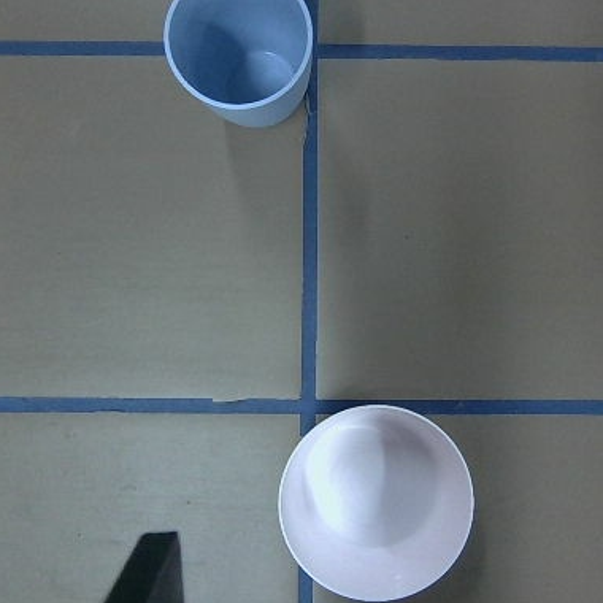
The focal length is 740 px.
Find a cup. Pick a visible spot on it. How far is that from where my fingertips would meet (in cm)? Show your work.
Where the fingertips would meet: pixel (400, 544), depth ≈ 16.0 cm
Cup: pixel (376, 487), depth ≈ 49.3 cm
Forward = object depth − fingertip depth = 49.3 − 16.0 = 33.3 cm
Right of the fingertips ≈ 1.0 cm
Down from the fingertips ≈ 8.1 cm
Straight-line distance = √(forward² + right² + down²) = √(33.3² + 1.0² + 8.1²) = 34.3 cm
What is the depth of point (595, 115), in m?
0.498
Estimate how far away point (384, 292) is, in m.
0.496
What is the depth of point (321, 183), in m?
0.496
